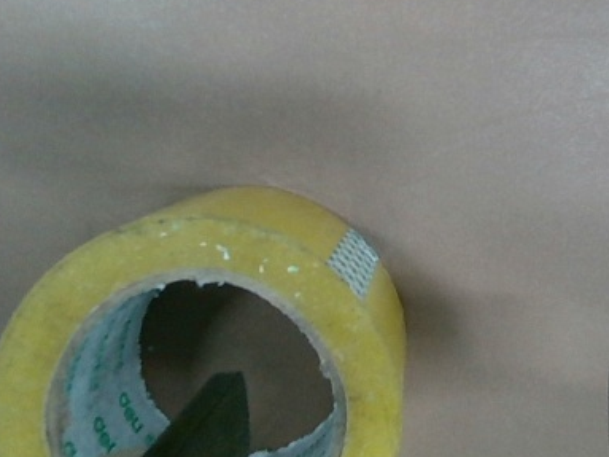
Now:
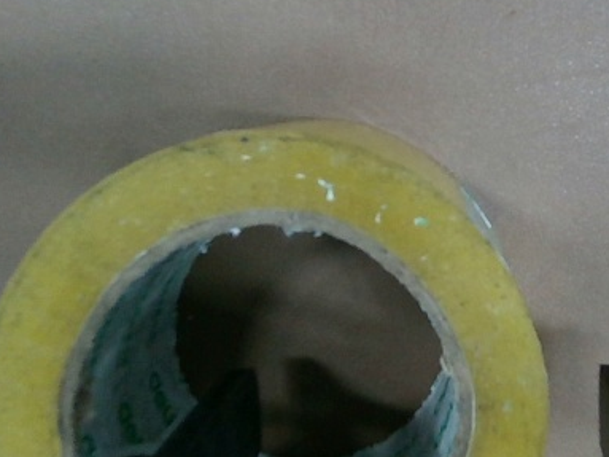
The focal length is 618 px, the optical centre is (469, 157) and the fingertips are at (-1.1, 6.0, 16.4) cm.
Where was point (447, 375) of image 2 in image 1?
[327, 377]
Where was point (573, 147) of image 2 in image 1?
[438, 191]
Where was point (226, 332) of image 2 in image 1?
[181, 355]
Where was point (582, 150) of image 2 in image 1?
[446, 193]
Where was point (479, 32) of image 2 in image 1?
[354, 109]
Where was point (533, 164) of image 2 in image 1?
[408, 206]
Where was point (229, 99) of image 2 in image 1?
[166, 177]
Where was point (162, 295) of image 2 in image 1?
[124, 333]
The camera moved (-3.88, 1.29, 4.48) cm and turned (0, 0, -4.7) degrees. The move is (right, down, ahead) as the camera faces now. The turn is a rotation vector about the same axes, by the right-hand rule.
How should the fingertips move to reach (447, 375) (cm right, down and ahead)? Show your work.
Match in image 1: (327, 377)
Lens distortion: small
With the camera's turn undone = (327, 377) rotated by (0, 0, 4.7) degrees = (309, 365)
Disparity in x = 309 - 447 = -138 px
Pixels from centre = 309 - 469 = -160 px
Depth = (focal length × move right - pixels from centre × move ahead) / disparity = (618 × (-3.88) - (-160) × 4.48) / (-138) = (-2397.84 - (-716.8)) / (-138) = -1681.04 / (-138) = 12.2 cm
Right of the camera = (x - centre x) × depth / focal length = (447 - 469) × 12.2 / 618 = -0.4 cm
Down from the camera = (y - centre y) × depth / focal length = (375 - 157) × 12.2 / 618 = 4.3 cm
Offset = (right, down, depth) - fingertips = (-0.4, 4.3, 12.2) - (-1.1, 6.0, 16.4) = (0.7, -1.7, -4.2) cm
Between the fingers? no
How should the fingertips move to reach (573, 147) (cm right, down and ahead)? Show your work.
Match in image 1: (438, 191)
Lens distortion: small
With the camera's turn undone = (438, 191) rotated by (0, 0, 4.7) degrees = (435, 188)
Disparity in x = 435 - 573 = -138 px
Pixels from centre = 435 - 469 = -34 px
Depth = (focal length × move right - pixels from centre × move ahead) / disparity = (618 × (-3.88) - (-34) × 4.48) / (-138) = (-2397.84 - (-152.32)) / (-138) = -2245.52 / (-138) = 16.3 cm
Right of the camera = (x - centre x) × depth / focal length = (573 - 469) × 16.3 / 618 = 2.7 cm
Down from the camera = (y - centre y) × depth / focal length = (147 - 157) × 16.3 / 618 = -0.3 cm
Offset = (right, down, depth) - fingertips = (2.7, -0.3, 16.3) - (-1.1, 6.0, 16.4) = (3.8, -6.3, -0.1) cm
Between the fingers? no
